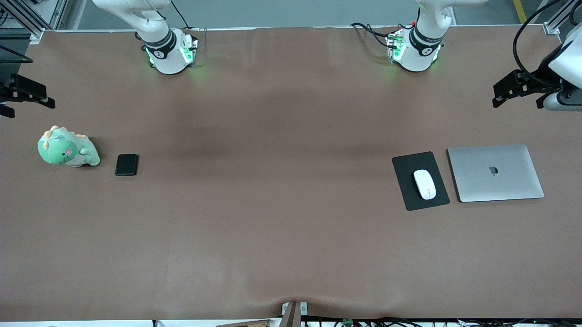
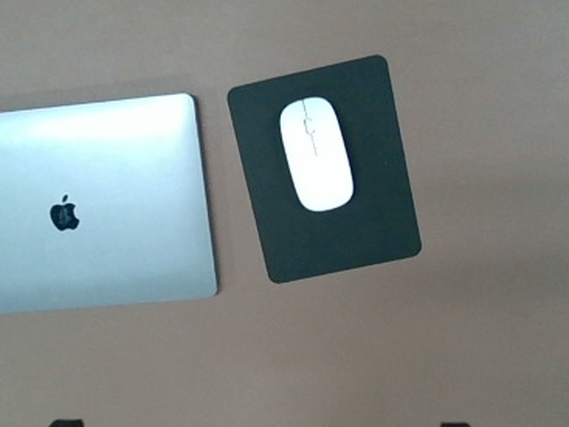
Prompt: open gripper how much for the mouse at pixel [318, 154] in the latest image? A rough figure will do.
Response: 6 cm.

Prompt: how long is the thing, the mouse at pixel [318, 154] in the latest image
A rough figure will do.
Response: 11 cm.

